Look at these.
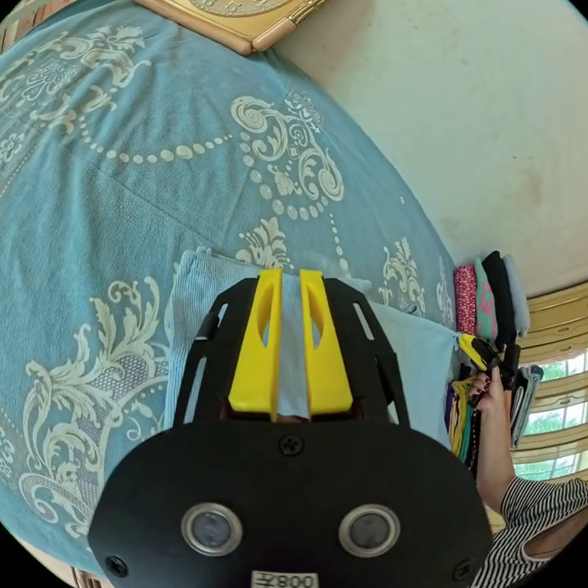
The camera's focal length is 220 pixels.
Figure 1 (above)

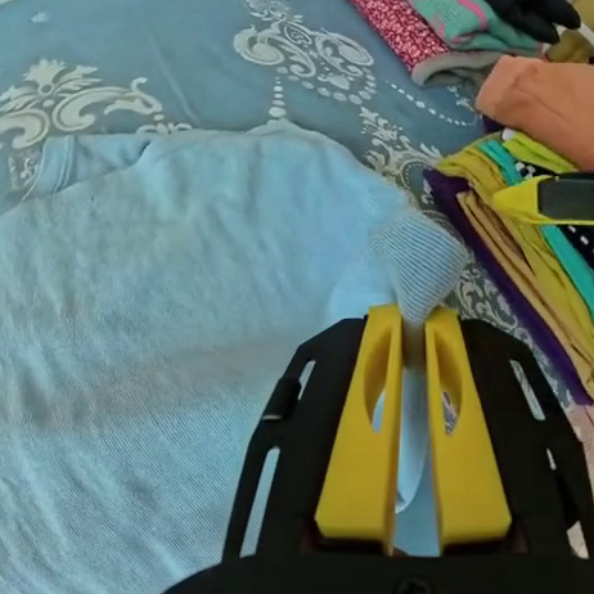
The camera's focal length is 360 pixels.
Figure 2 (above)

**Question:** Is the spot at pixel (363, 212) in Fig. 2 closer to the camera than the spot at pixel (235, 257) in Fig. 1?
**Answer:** no

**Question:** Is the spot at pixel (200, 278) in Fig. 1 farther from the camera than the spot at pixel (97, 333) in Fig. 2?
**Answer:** no

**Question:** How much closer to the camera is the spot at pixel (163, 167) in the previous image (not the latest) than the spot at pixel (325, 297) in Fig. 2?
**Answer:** 17.0 cm

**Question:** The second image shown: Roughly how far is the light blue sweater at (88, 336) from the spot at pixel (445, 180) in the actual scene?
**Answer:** 46.2 cm

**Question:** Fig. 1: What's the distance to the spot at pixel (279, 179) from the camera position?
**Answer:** 29.5 cm

